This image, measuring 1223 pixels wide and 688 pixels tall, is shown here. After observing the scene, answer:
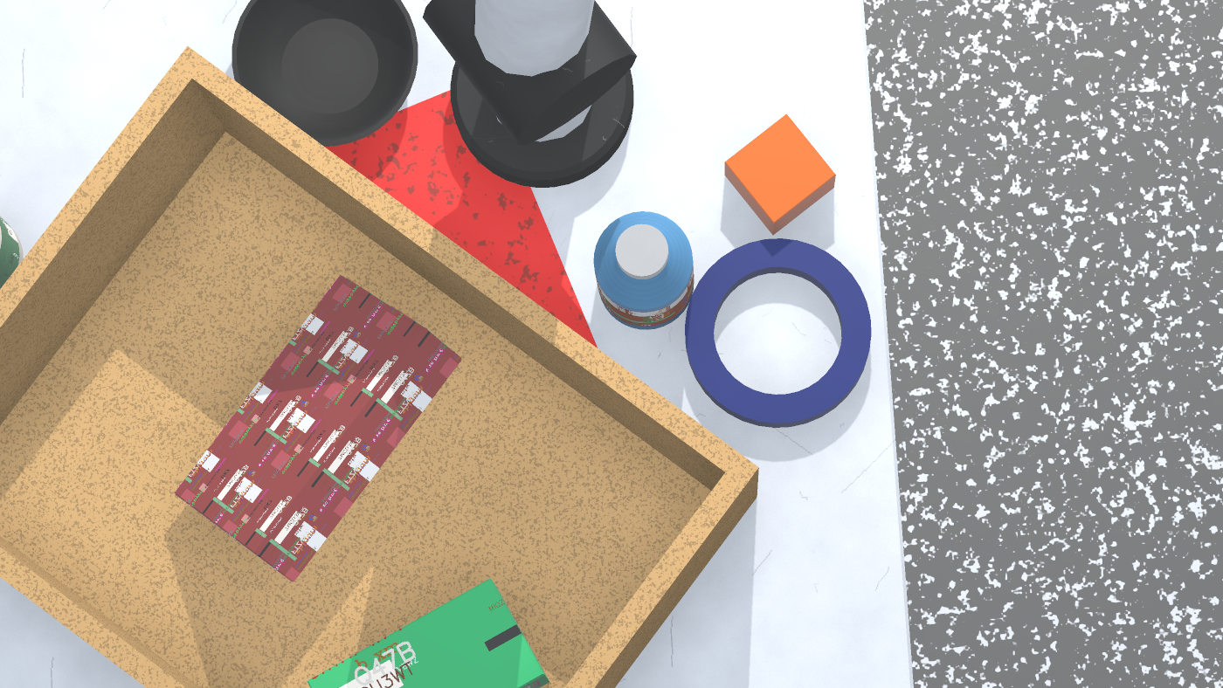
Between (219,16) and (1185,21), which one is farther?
(1185,21)

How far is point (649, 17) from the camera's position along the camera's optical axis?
2.637m

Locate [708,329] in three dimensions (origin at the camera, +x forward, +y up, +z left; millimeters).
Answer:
(2587, 9, -57)

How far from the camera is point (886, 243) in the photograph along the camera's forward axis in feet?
10.664

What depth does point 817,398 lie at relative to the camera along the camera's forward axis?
2580 millimetres

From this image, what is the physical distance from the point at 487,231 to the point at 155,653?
12.54 inches

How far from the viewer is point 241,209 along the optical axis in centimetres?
262.5

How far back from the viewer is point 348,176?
2.457 metres

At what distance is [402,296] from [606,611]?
0.224 meters

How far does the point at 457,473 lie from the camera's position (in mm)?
2601

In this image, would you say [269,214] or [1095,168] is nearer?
[269,214]

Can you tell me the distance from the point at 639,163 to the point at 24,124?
1.215 feet

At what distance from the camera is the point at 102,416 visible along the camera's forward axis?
8.566 feet

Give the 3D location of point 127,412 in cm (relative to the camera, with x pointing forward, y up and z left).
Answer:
(261.1, -4.1, 28.8)

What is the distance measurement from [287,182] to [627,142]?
20.5 cm

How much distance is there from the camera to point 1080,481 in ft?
10.575
